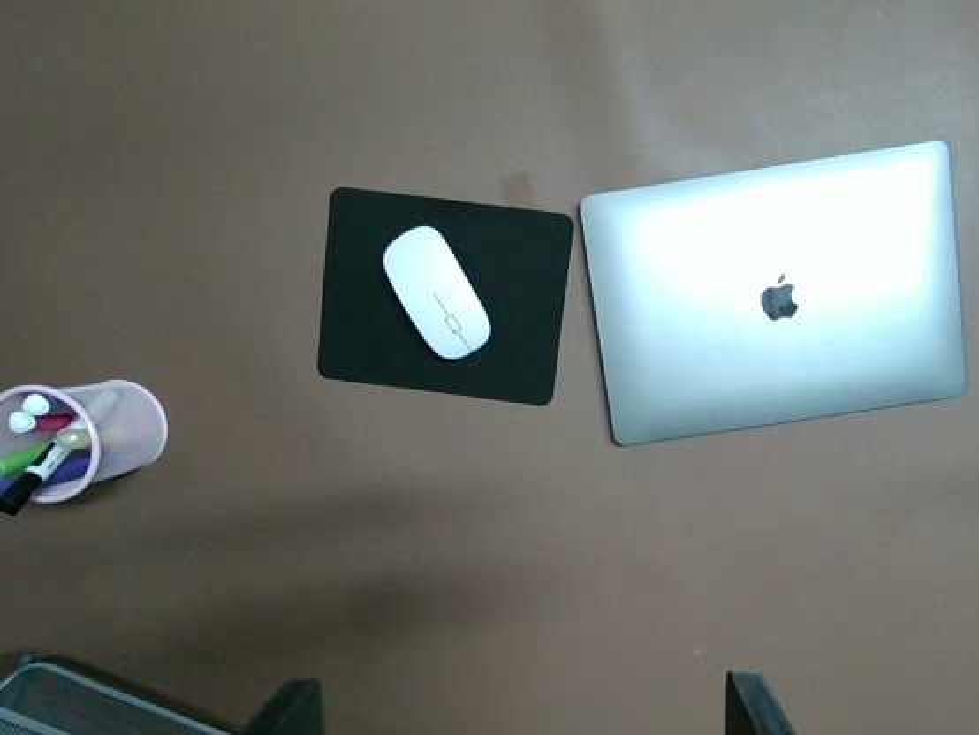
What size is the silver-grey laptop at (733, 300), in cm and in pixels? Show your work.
Physical span ≈ 30.1 cm
Endpoints: (597, 321), (956, 267)
Span in the image = √((956 − 597)² + (321 − 267)²) = 363 px
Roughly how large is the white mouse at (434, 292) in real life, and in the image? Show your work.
Physical span ≈ 11.2 cm
Endpoints: (401, 234), (469, 352)
Span in the image = √((469 − 401)² + (352 − 234)²) = 136 px
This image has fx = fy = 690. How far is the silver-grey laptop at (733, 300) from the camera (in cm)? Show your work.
Distance = focal length × physical span / span in the image = 690 × 30.1 / 363 = 57.2 cm
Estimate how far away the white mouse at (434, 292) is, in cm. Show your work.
Distance = focal length × physical span / span in the image = 690 × 11.2 / 136 = 56.8 cm
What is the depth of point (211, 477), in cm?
61.2
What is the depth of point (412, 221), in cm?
57.5
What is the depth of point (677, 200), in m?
0.564
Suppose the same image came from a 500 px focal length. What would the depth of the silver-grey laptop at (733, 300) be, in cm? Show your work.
Distance = focal length × physical span / span in the image = 500 × 30.1 / 363 = 41.5 cm
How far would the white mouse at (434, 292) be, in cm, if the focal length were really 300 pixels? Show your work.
Distance = focal length × physical span / span in the image = 300 × 11.2 / 136 = 24.7 cm
